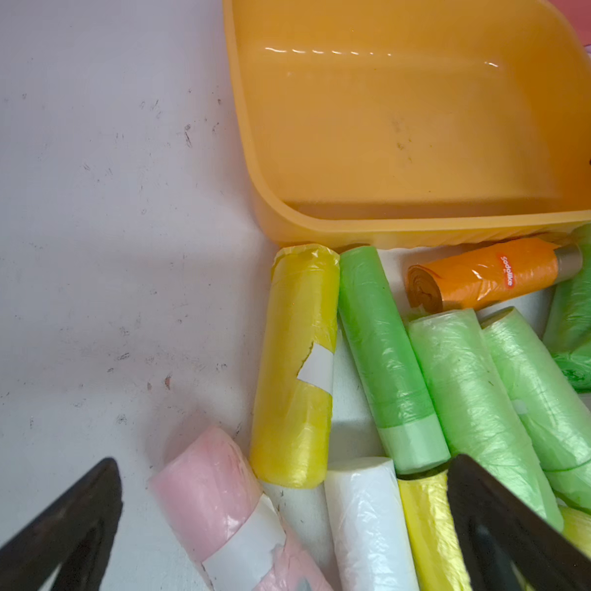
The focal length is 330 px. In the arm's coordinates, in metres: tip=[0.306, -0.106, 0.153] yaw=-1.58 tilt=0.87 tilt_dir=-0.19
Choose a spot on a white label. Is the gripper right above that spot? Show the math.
White label: pixel (237, 565)
Spot straight below the gripper: (243, 456)
Error right in the picture: about -0.003 m
Error up in the picture: about -0.047 m
Picture right, in the arm's axes = (cos(yaw), sin(yaw)) = (cos(-1.58), sin(-1.58)) = (-0.009, -1.000)
Picture up, in the arm's axes = (-sin(yaw), cos(yaw)) = (1.000, -0.009)
Move = error right * picture right + error up * picture up = -0.003 * (-0.009, -1.000) + (-0.047) * (1.000, -0.009) = (-0.047, 0.003) m
New position = tip + move = (0.306, -0.106) + (-0.047, 0.003) = (0.259, -0.103) m
Length of the move = sqrt((-0.047)^2 + 0.003^2) = 0.047 m
Lined up (within 0.02 m)? 0.047 >= 0.02, so no
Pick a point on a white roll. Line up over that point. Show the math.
White roll: pixel (362, 493)
Spot straight below the gripper: (243, 456)
Error right in the picture: about 0.071 m
Error up in the picture: about -0.020 m
Picture right, in the arm's axes = (cos(yaw), sin(yaw)) = (cos(-1.58), sin(-1.58)) = (-0.009, -1.000)
Picture up, in the arm's axes = (-sin(yaw), cos(yaw)) = (1.000, -0.009)
Move = error right * picture right + error up * picture up = 0.071 * (-0.009, -1.000) + (-0.020) * (1.000, -0.009) = (-0.021, -0.071) m
New position = tip + move = (0.306, -0.106) + (-0.021, -0.071) = (0.285, -0.177) m
Length of the move = sqrt((-0.021)^2 + (-0.071)^2) = 0.074 m
Lined up to begin with (within 0.02 m)? 0.074 >= 0.02, so no
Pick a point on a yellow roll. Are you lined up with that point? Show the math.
Yellow roll: pixel (293, 390)
Spot straight below the gripper: (243, 456)
Error right in the picture: about 0.028 m
Error up in the picture: about 0.033 m
Picture right, in the arm's axes = (cos(yaw), sin(yaw)) = (cos(-1.58), sin(-1.58)) = (-0.009, -1.000)
Picture up, in the arm's axes = (-sin(yaw), cos(yaw)) = (1.000, -0.009)
Move = error right * picture right + error up * picture up = 0.028 * (-0.009, -1.000) + 0.033 * (1.000, -0.009) = (0.033, -0.028) m
New position = tip + move = (0.306, -0.106) + (0.033, -0.028) = (0.339, -0.134) m
Length of the move = sqrt(0.033^2 + (-0.028)^2) = 0.043 m
Lined up (within 0.02 m)? 0.043 >= 0.02, so no
